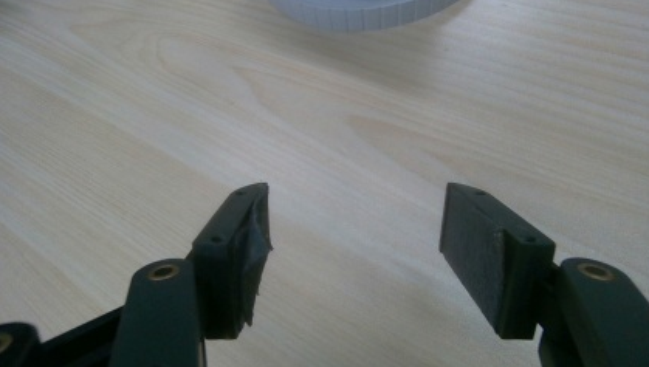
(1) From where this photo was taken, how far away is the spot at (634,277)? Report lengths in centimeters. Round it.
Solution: ~13 cm
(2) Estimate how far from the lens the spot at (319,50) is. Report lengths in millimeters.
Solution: ~209 mm
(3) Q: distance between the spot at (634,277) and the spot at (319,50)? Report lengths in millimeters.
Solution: ~189 mm
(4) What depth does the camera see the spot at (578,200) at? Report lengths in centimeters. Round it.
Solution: ~15 cm
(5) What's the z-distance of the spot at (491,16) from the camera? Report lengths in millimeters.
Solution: ~198 mm
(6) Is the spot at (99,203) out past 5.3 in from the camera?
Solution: yes
